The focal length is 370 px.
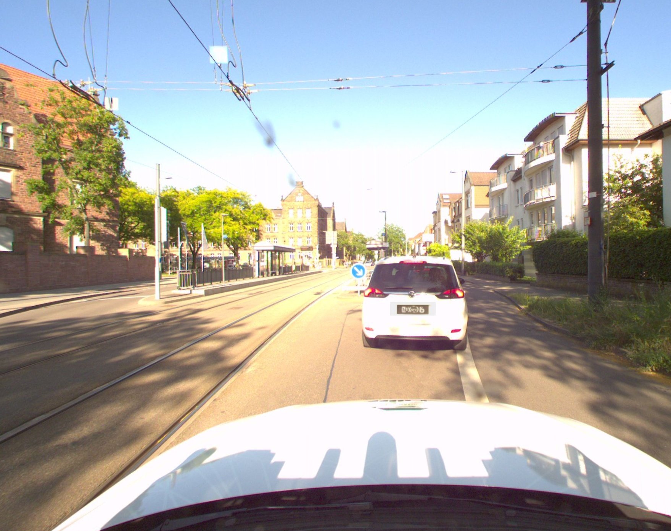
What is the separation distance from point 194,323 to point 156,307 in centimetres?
509

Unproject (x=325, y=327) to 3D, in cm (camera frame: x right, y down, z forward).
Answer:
(-16, 142, 877)

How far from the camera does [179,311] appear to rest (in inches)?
527

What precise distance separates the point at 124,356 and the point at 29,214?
123 ft

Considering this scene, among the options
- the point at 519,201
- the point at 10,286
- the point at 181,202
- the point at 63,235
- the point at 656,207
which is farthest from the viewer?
the point at 181,202

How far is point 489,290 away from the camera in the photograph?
17841 mm

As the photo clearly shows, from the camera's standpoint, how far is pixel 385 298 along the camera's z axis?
19.5 feet

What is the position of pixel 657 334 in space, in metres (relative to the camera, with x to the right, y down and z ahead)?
(4.80, 1.02, 4.84)

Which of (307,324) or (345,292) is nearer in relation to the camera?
(307,324)

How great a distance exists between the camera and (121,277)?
105ft

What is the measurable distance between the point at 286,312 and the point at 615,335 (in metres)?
8.68

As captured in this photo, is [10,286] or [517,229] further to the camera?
[517,229]

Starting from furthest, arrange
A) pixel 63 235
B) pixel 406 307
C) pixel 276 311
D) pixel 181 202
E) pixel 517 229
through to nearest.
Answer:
pixel 181 202, pixel 63 235, pixel 517 229, pixel 276 311, pixel 406 307

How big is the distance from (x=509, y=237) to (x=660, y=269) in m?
17.8

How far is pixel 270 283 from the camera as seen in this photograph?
28825mm

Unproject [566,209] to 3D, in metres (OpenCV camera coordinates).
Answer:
(15.40, -3.64, 22.42)

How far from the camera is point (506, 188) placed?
33125 millimetres

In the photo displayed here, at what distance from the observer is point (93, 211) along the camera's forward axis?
36.2m

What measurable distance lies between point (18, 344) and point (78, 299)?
38.0 ft

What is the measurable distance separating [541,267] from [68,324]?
725 inches

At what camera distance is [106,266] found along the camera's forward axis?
30.1m

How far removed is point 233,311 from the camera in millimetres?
12359

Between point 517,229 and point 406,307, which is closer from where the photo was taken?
point 406,307
